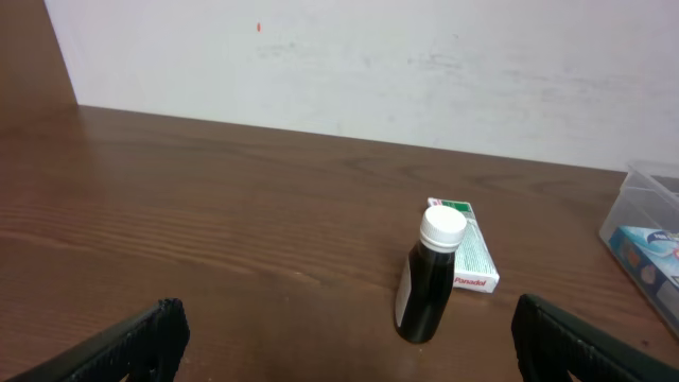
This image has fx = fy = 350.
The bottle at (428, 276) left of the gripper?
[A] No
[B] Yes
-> [A] No
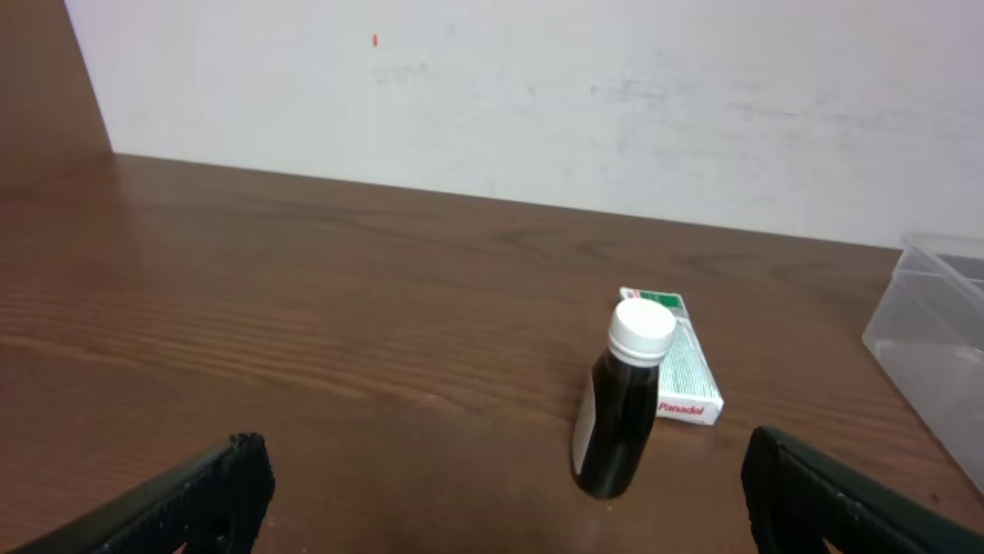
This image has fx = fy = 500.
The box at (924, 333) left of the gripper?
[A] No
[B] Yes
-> [A] No
